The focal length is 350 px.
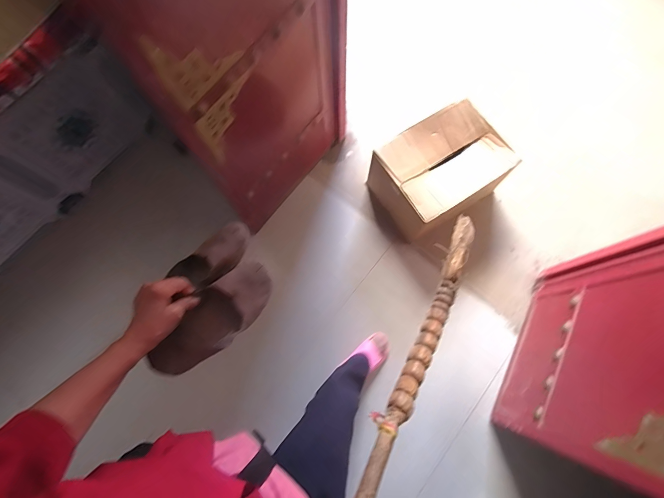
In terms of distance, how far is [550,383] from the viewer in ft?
3.144

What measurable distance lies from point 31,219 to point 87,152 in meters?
0.319

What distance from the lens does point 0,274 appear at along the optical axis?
1.284 metres

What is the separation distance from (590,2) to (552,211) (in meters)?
1.267

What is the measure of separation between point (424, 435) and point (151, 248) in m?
1.371

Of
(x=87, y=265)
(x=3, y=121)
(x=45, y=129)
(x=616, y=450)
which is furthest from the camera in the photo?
(x=87, y=265)

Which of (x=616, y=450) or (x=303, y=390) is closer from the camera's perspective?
(x=616, y=450)

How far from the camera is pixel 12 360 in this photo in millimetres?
1362

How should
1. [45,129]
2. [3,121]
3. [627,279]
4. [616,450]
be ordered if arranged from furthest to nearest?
[45,129] → [3,121] → [627,279] → [616,450]

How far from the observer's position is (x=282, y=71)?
1.004 m

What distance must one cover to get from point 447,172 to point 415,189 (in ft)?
0.427

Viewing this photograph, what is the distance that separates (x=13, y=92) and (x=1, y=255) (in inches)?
24.55

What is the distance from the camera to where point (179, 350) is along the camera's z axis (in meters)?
0.545

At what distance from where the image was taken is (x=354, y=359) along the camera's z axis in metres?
1.220

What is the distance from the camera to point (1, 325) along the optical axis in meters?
1.324

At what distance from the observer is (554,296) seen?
3.719ft

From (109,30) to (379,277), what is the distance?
1225 mm

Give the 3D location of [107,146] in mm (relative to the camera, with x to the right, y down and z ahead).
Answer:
(-887, -406, 1365)

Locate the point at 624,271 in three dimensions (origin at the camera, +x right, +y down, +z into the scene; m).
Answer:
(0.748, 0.056, 0.882)

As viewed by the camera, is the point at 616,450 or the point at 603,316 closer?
the point at 616,450

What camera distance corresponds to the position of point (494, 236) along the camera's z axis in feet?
4.626

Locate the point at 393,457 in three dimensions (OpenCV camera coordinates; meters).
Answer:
(0.222, 0.749, 1.241)

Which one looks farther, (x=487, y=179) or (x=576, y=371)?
(x=487, y=179)
